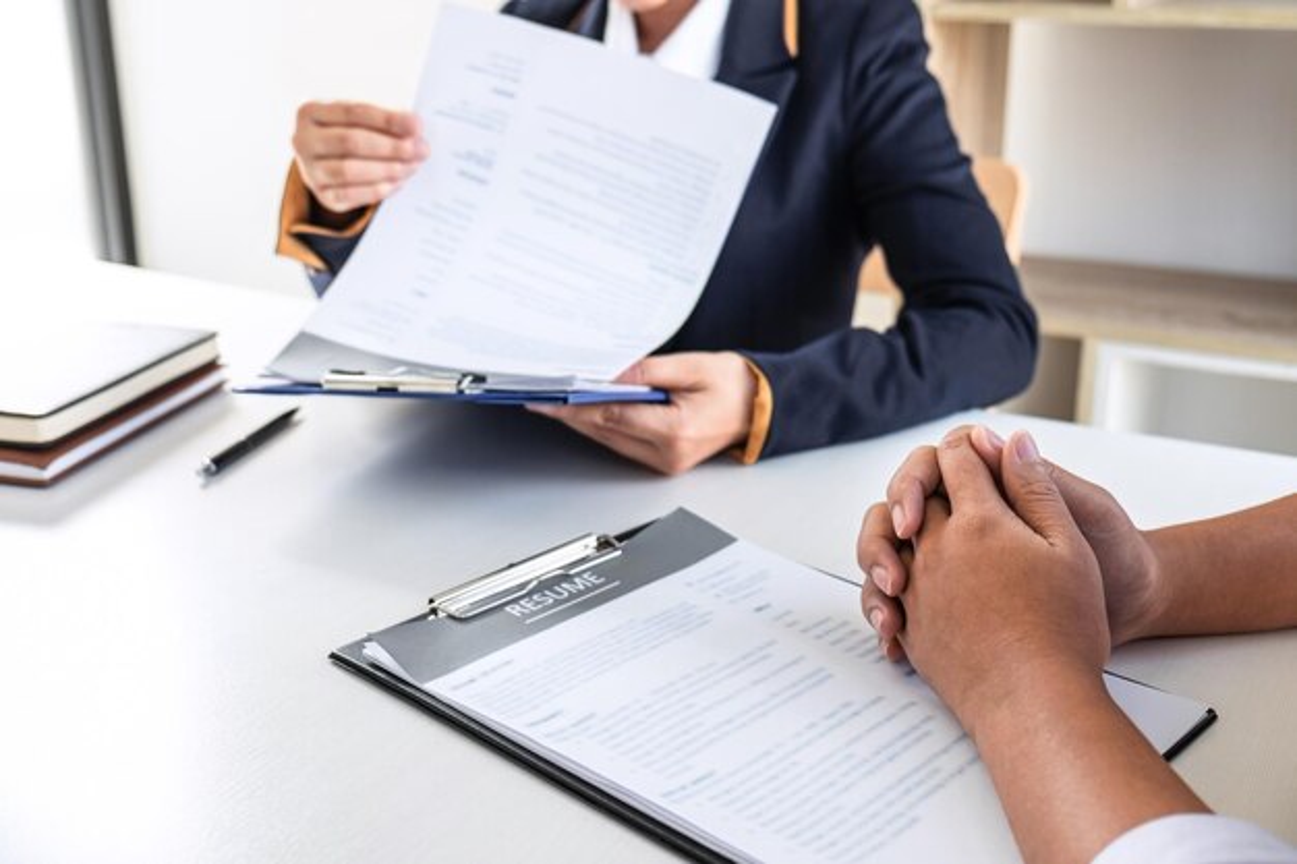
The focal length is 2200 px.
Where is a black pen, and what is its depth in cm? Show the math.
Pixel: (245, 444)
Edge pixels: (199, 475), (295, 413)
Apparent size = sqrt((295 - 199)^2 + (475 - 413)^2) = 114 px
Physical size ≈ 7.9 cm
Depth = focal length * physical size / apparent size = 2200 * 7.9 / 114 = 152.5 cm
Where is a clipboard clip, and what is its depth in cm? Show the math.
Pixel: (523, 577)
Edge pixels: (429, 614), (618, 539)
Apparent size = sqrt((618 - 429)^2 + (614 - 539)^2) = 203 px
Physical size ≈ 12.0 cm
Depth = focal length * physical size / apparent size = 2200 * 12.0 / 203 = 130.0 cm
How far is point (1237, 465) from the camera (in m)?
1.525
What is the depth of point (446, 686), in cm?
119.1
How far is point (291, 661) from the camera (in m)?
1.239
